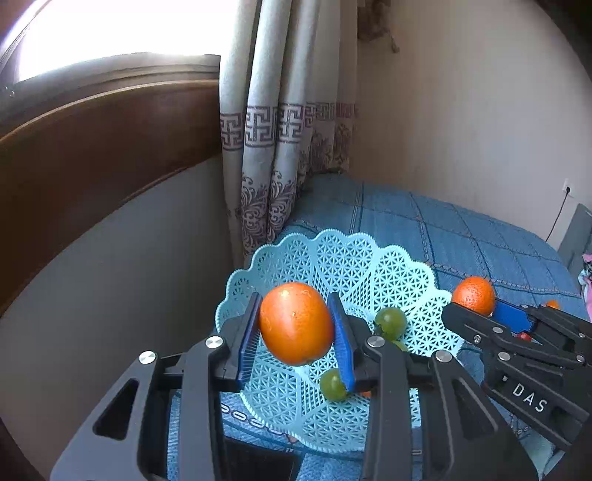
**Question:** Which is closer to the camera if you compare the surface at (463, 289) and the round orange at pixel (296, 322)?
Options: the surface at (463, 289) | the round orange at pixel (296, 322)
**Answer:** the round orange at pixel (296, 322)

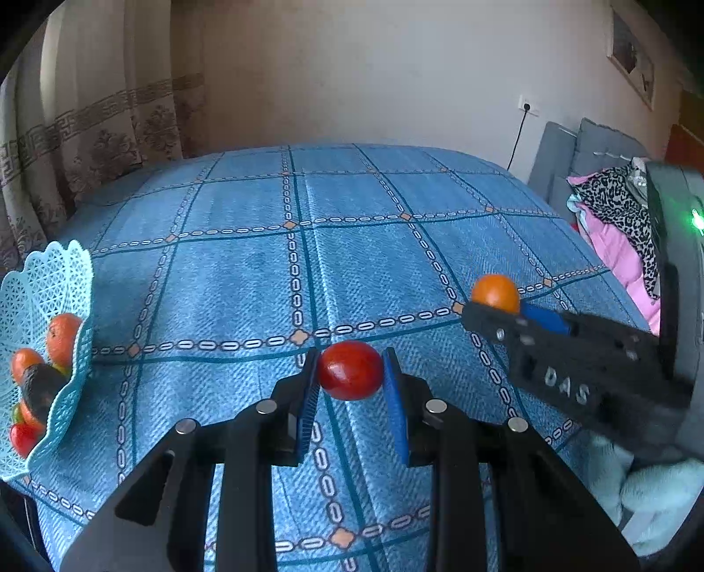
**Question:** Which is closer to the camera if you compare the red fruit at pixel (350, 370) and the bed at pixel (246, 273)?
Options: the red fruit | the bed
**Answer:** the red fruit

